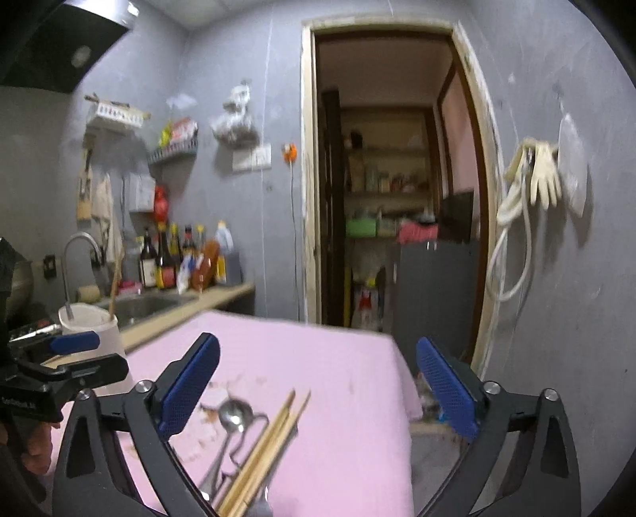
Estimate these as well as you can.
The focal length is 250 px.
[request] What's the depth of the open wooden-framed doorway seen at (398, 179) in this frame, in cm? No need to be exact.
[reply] 197 cm
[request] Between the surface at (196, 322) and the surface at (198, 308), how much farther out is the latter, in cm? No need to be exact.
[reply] 12 cm
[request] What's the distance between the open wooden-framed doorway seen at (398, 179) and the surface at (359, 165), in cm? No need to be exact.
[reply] 37 cm
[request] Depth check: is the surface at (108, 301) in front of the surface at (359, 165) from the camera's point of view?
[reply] yes
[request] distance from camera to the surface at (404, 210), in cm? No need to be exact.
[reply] 197 cm
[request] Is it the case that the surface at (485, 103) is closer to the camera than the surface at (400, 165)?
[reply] yes
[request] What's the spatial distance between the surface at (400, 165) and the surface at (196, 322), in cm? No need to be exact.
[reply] 205 cm
